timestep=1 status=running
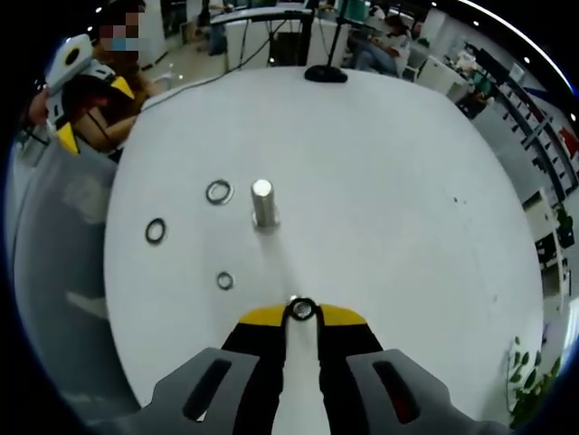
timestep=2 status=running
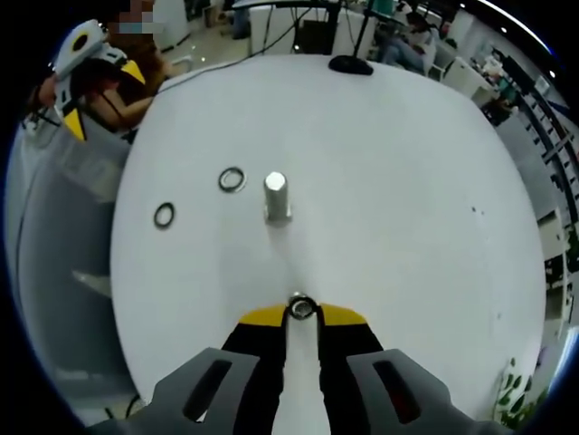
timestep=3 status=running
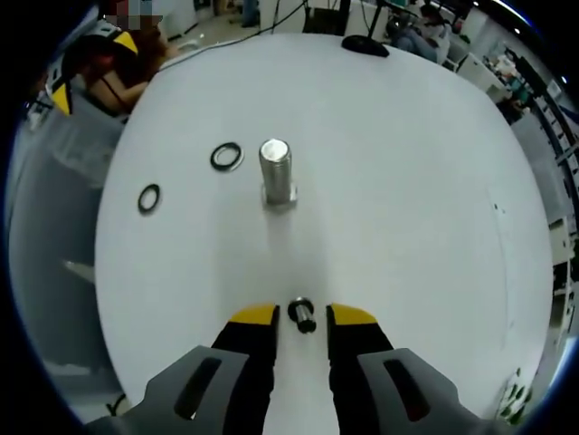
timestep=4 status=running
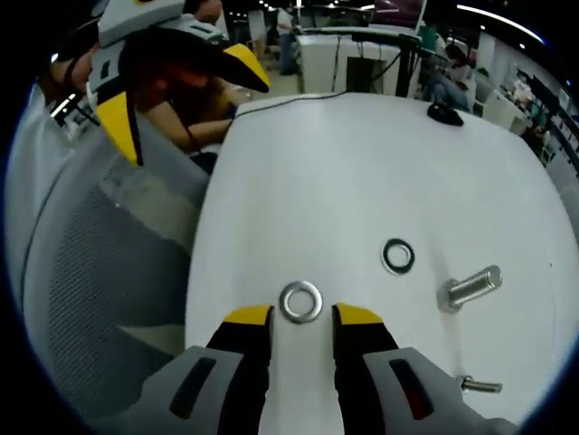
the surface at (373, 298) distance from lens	5.6 inches
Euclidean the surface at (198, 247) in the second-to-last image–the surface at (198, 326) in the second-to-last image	2.8 inches
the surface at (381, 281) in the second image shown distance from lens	7.4 inches
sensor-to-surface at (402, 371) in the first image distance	1.8 inches
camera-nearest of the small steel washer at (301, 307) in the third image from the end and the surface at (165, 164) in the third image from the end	The small steel washer at (301, 307) in the third image from the end
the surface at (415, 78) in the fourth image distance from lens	50.5 inches
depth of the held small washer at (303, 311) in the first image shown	5.0 inches
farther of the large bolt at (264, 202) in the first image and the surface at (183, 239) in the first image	The surface at (183, 239) in the first image
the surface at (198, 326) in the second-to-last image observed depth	5.2 inches
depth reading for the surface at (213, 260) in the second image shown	7.3 inches
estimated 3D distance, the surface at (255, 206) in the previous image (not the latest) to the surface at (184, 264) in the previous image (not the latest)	3.2 inches
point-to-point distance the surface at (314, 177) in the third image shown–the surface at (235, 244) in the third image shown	3.7 inches
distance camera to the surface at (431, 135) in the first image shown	13.6 inches
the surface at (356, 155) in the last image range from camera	9.3 inches
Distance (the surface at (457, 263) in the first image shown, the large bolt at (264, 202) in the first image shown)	11.8 inches
